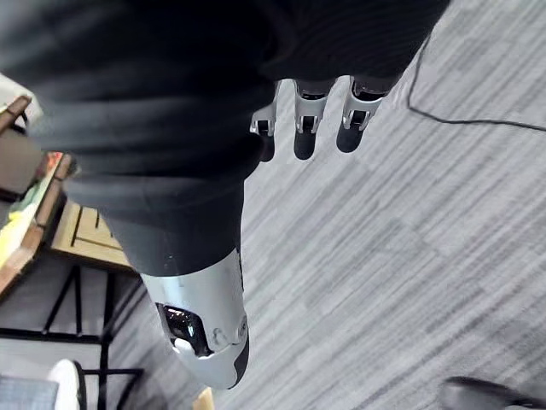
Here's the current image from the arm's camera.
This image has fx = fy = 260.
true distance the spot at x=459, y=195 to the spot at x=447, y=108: 26.9 cm
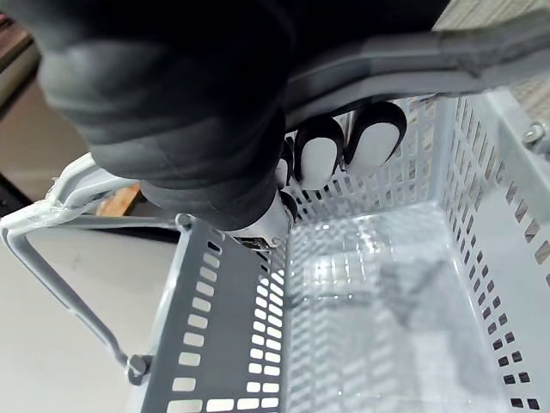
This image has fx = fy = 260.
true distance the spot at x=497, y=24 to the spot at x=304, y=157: 6.1 cm
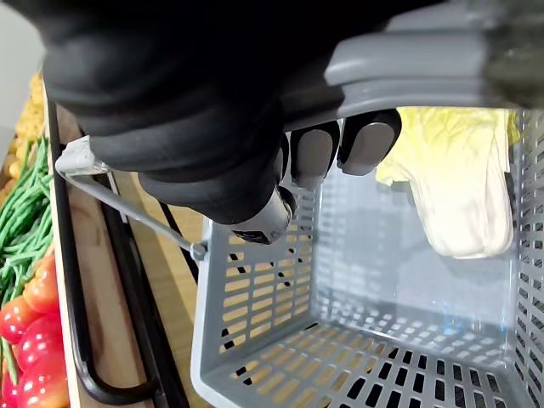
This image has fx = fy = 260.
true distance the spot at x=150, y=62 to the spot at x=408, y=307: 34.9 cm
